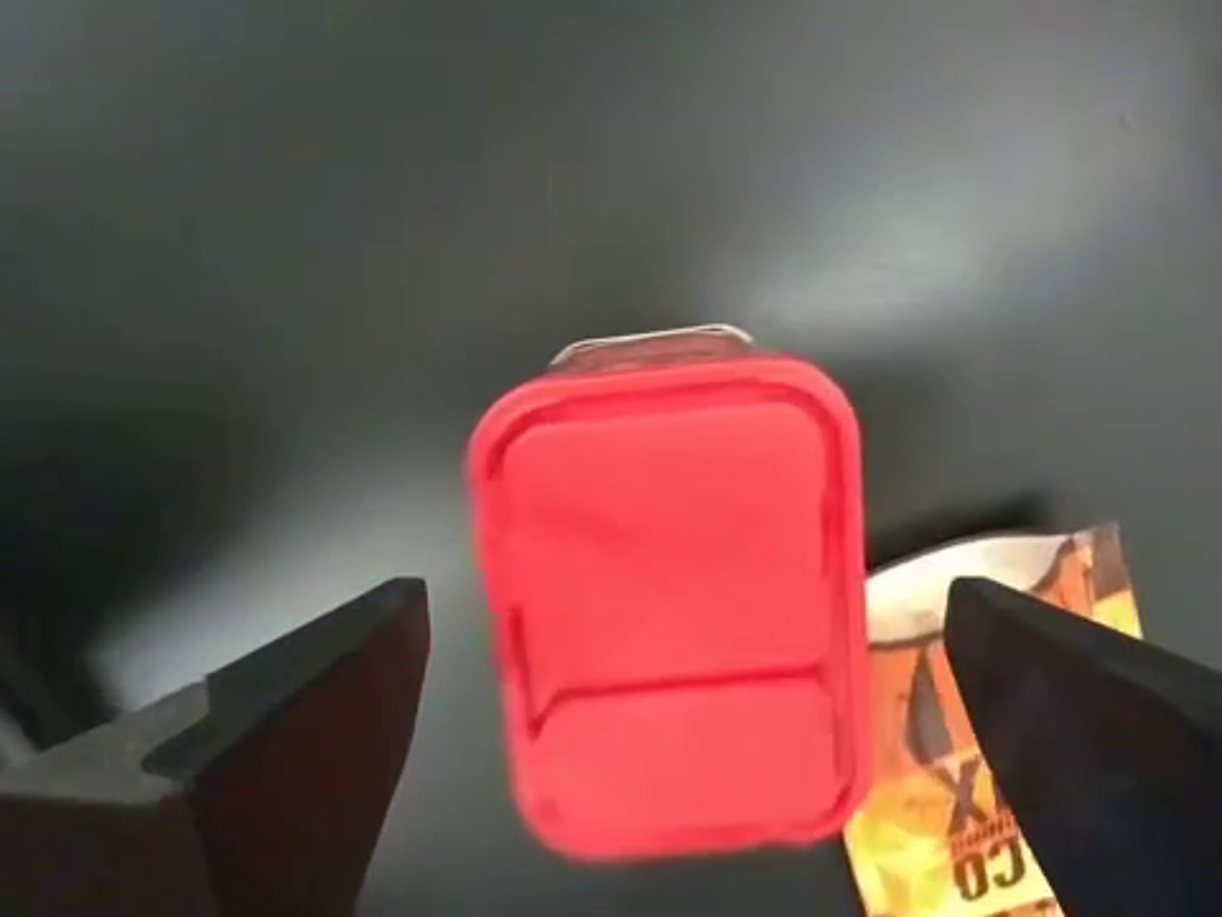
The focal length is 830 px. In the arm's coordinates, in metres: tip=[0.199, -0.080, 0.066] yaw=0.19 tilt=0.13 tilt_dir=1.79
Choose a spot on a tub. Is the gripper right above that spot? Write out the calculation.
Tub: pixel (665, 599)
Spot straight below the gripper: (692, 610)
Gap right in the image ≈ -0.004 m
Gap up in the image ≈ 0.004 m
Image right, in the arm's axes = (cos(yaw), sin(yaw)) = (cos(0.19), sin(0.19)) = (0.982, 0.189)
Image up, in the arm's axes = (-sin(yaw), cos(yaw)) = (-0.189, 0.982)
Move = gap right × image right + gap up × image up = -0.004 × (0.982, 0.189) + 0.004 × (-0.189, 0.982) = (-0.005, 0.003) m
New position = tip + move = (0.199, -0.080) + (-0.005, 0.003) = (0.194, -0.077) m
Length of the move = √((-0.005)² + 0.003²) = 0.006 m
Lined up (within 0.02 m)? 0.006 < 0.02, so yes
